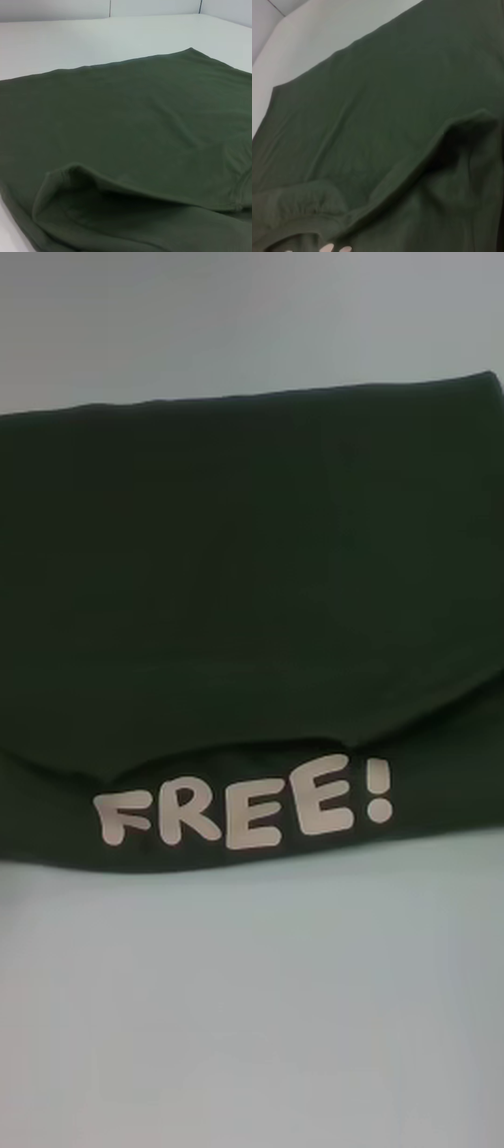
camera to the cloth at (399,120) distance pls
The cloth at (399,120) sits about 395mm away.
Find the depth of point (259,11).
1090mm, roughly.
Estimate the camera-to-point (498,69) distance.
Maybe 335mm.
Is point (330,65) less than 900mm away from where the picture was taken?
yes
